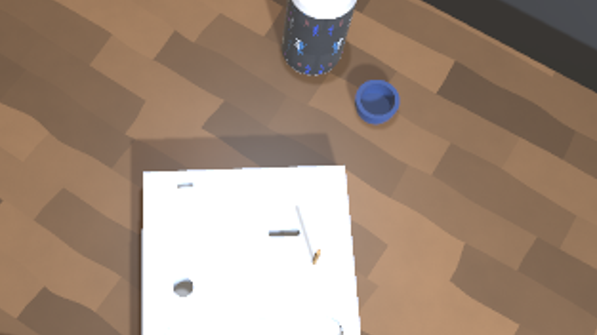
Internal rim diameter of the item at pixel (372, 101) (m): 0.036 m
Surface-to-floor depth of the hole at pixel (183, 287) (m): 0.020 m
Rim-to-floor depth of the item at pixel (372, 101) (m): 0.017 m
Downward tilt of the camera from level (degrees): 69 degrees
